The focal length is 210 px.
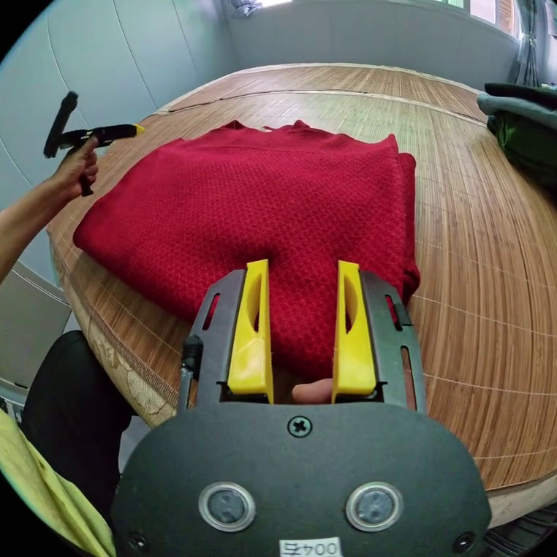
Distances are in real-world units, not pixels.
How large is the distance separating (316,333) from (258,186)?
18.4 centimetres

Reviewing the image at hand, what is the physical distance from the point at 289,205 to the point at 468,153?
438 millimetres

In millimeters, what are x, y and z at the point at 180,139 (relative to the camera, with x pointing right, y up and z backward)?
(-269, 360, -442)

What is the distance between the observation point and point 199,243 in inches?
8.18

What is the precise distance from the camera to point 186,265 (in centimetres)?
20.0

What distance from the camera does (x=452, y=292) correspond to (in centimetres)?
17.0

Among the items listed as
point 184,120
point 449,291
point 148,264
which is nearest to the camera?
point 449,291

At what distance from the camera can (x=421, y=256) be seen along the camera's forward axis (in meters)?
0.20

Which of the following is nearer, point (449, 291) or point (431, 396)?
point (431, 396)

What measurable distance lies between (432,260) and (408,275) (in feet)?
0.24

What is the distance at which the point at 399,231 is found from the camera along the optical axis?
0.16 meters

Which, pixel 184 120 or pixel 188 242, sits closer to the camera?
pixel 188 242

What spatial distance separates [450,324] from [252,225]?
22.7 centimetres

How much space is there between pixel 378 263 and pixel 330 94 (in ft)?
2.13

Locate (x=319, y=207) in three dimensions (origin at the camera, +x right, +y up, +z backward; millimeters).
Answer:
(41, 74, -205)

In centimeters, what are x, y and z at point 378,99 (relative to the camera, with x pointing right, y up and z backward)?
(27.9, 53.7, -42.5)

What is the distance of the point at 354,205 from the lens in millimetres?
199

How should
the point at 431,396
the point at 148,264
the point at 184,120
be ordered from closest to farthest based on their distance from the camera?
the point at 431,396 → the point at 148,264 → the point at 184,120

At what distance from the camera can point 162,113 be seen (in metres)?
0.78

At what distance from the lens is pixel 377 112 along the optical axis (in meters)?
0.38

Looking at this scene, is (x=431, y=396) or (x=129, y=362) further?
(x=129, y=362)

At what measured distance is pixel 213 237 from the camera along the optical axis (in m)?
0.21

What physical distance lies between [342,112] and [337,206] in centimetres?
39.6
